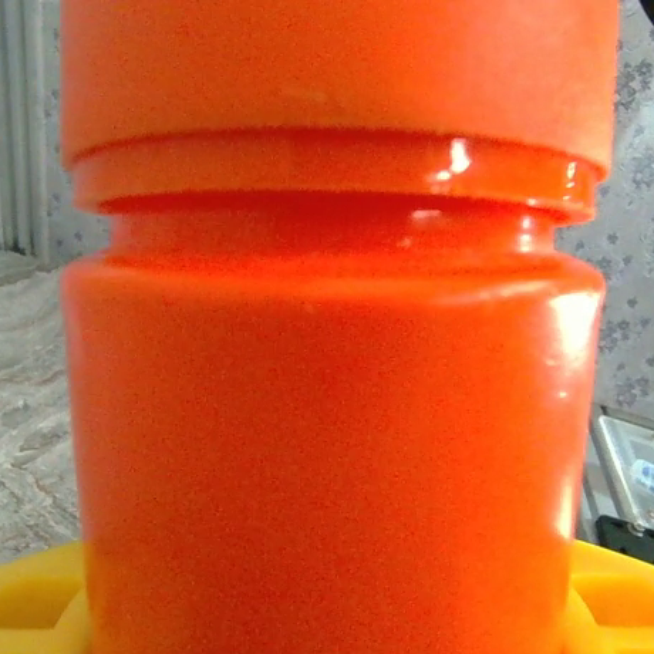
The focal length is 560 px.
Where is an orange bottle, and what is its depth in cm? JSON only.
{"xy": [333, 327], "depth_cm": 4.4}
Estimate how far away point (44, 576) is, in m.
0.069
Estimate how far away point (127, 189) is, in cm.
4.8
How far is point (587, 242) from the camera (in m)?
0.615
